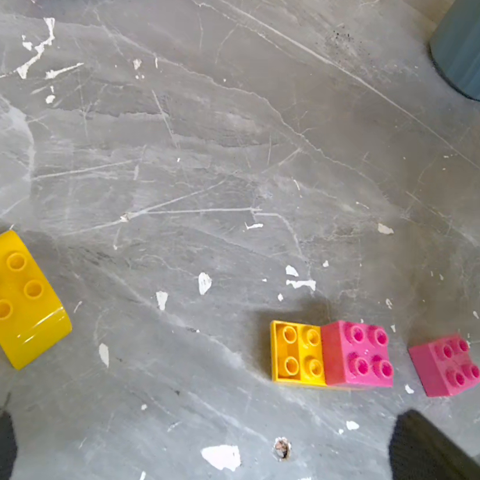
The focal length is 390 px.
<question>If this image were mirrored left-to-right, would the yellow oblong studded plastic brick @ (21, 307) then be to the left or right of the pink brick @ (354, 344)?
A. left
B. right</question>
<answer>B</answer>
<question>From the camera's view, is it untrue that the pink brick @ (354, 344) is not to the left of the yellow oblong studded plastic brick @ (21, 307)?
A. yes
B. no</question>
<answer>B</answer>
